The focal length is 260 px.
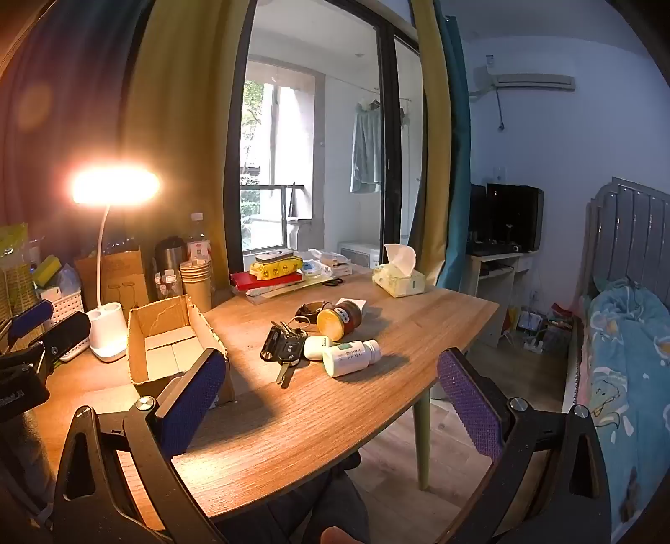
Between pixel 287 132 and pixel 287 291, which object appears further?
pixel 287 132

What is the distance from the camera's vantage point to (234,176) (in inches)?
28.39

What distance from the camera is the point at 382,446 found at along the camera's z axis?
0.886 meters

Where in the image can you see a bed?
(628, 335)

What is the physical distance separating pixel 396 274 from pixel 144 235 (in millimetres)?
648

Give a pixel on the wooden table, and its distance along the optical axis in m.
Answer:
[335, 410], 0.281 m

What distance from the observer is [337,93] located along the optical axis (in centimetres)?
213.5

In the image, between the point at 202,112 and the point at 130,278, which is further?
the point at 202,112

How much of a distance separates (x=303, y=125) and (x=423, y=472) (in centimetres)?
283.3

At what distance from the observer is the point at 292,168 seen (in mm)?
2520

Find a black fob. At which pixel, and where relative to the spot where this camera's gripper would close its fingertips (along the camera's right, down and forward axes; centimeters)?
(283,345), offset (-7.9, 8.1, 27.3)

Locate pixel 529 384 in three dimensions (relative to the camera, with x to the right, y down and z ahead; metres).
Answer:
(1.207, 0.680, 1.118)

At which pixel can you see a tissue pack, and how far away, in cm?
(398,276), 62.1 cm

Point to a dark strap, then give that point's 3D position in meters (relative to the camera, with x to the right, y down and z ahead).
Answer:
(310,311), at (-0.045, 0.080, 0.544)

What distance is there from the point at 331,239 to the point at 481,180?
5.393 ft

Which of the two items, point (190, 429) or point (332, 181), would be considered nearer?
point (190, 429)

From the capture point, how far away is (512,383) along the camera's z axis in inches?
45.75

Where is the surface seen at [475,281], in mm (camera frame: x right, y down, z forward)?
(736, 43, 1179)

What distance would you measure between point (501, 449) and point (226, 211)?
824mm

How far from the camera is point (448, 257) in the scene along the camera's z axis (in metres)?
1.154

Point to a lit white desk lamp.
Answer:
(107, 335)

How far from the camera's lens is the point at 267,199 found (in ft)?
8.549

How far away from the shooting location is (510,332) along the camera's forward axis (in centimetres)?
163.9
